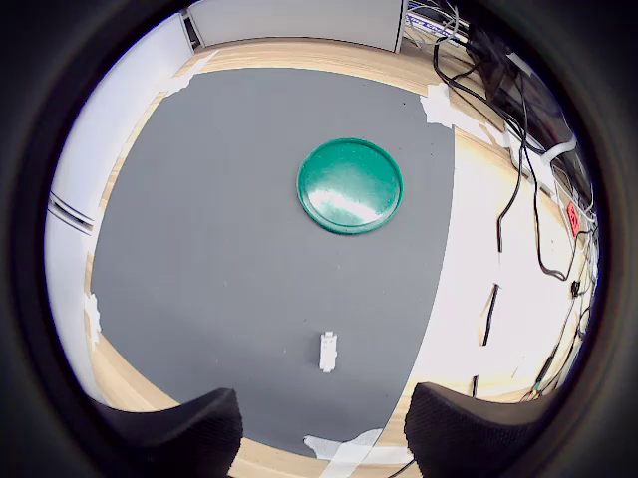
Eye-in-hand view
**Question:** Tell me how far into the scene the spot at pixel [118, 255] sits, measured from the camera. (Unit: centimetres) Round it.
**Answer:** ~23 centimetres

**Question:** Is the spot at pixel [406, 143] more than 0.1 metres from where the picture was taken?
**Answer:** Yes

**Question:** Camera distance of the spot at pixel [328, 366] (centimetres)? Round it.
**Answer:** ~18 centimetres

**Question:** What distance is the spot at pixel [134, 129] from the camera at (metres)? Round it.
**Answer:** ~0.27 metres

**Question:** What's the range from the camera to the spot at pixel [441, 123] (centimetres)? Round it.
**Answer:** ~24 centimetres

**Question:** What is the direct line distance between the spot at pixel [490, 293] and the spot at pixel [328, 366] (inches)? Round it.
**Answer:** ~6 inches

